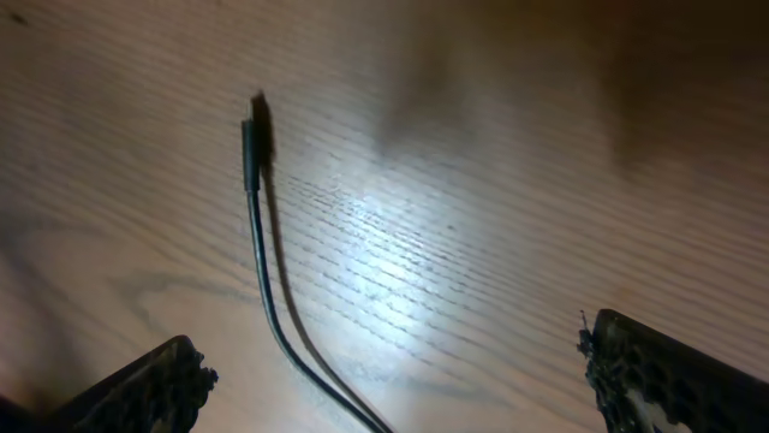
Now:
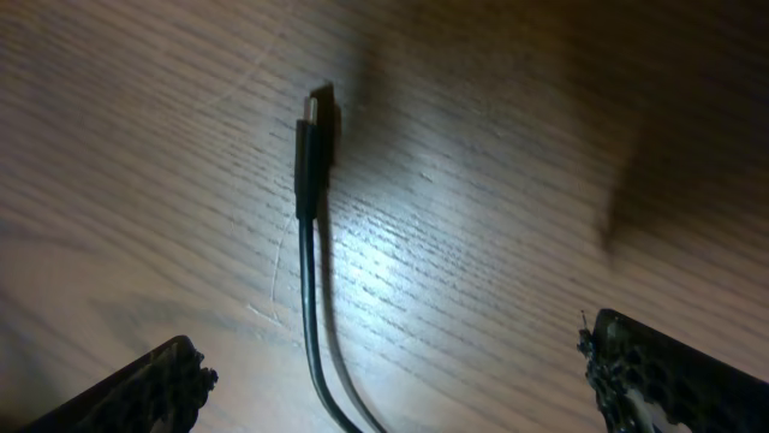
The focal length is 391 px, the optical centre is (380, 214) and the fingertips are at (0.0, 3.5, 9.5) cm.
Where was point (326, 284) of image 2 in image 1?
[277, 248]
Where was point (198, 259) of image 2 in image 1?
[183, 235]
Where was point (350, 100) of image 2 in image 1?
[276, 102]
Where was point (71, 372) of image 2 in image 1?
[92, 343]
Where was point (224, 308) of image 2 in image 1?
[204, 275]
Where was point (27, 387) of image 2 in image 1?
[58, 364]
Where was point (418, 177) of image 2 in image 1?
[328, 155]
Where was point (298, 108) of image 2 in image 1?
[243, 112]
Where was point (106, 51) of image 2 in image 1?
[111, 82]
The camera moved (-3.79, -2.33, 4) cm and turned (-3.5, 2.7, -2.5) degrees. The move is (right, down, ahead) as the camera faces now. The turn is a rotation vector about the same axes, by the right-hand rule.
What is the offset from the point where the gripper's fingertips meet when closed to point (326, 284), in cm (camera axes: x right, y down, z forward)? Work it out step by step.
Match in image 1: (277, 248)
Lens distortion: small
Corrected for the turn = (277, 248) rotated by (3.5, -2.7, 2.5) degrees = (257, 219)
Parallax in x = 257 − 326 = -69 px
Pixels from centre = 257 − 380 = -123 px
Depth = (focal length × move right − pixels from centre × move ahead) ÷ parallax = (391 × (-3.79) − (-123) × 4) ÷ (-69) = (-1481.89 − (-492)) ÷ (-69) = -989.89 ÷ (-69) = 14.3 cm
Right of the camera = (x − centre x) × depth ÷ focal length = (326 − 380) × 14.3 ÷ 391 = -2.0 cm
Down from the camera = (y − centre y) × depth ÷ focal length = (284 − 214) × 14.3 ÷ 391 = 2.6 cm
From the fingertips = (right, down, depth) − fingertips = (-2.0, 2.6, 14.3) − (0.0, 3.5, 9.5) = (-2.0, -0.9, 4.8) cm
Is that point where the fingertips would close? no
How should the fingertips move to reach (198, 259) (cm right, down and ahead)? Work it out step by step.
Match in image 1: (183, 235)
Lens distortion: small
Corrected for the turn = (183, 235) rotated by (3.5, -2.7, 2.5) degrees = (159, 202)
Parallax in y = 202 − 259 = -57 px
Pixels from centre = 202 − 214 = -12 px
Depth = (focal length × move down − pixels from centre × move ahead) ÷ parallax = (391 × (-2.33) − (-12) × 4) ÷ (-57) = (-911.03 − (-48)) ÷ (-57) = -863.03 ÷ (-57) = 15.1 cm
Right of the camera = (x − centre x) × depth ÷ focal length = (198 − 380) × 15.1 ÷ 391 = -7.0 cm
Down from the camera = (y − centre y) × depth ÷ focal length = (259 − 214) × 15.1 ÷ 391 = 1.7 cm
From the fingertips = (right, down, depth) − fingertips = (-7.0, 1.7, 15.1) − (0.0, 3.5, 9.5) = (-7.0, -1.8, 5.6) cm
Is that point where the fingertips would close? no
